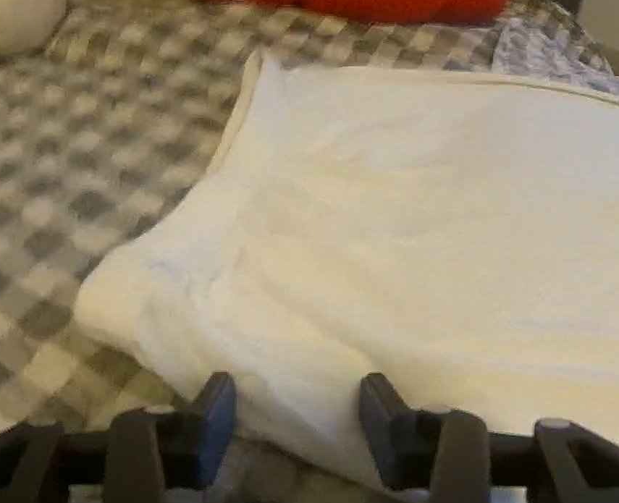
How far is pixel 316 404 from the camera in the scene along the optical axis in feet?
0.48

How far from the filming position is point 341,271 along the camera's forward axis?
0.660 feet

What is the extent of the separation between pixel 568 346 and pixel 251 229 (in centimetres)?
13.0

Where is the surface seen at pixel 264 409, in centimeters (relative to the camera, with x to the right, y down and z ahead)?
(-1.2, 4.4, 14.6)

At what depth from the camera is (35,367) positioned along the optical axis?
0.538ft

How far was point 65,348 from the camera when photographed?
6.76 inches

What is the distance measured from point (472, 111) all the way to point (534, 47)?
0.720 ft

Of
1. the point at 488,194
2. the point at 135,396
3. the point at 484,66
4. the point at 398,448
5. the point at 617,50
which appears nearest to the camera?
the point at 398,448

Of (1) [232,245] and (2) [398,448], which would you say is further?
(1) [232,245]

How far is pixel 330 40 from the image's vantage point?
15.35 inches

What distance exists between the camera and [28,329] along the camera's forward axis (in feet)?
0.57

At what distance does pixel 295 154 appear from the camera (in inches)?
10.31

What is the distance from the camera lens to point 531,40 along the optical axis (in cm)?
46.6

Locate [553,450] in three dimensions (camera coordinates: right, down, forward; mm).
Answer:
(44, 35, 85)

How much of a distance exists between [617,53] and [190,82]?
2.10m

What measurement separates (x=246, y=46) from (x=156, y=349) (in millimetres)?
284

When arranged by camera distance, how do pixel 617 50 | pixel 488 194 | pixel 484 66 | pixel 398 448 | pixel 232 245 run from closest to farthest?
pixel 398 448 < pixel 232 245 < pixel 488 194 < pixel 484 66 < pixel 617 50

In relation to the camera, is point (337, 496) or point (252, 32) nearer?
point (337, 496)

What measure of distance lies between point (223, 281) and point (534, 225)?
0.14 metres

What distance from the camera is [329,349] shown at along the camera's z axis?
17.0 cm

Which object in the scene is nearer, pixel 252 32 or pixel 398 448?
pixel 398 448

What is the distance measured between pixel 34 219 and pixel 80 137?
0.252 feet

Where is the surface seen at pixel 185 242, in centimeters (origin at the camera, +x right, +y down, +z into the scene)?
(-4.7, -0.4, 20.2)
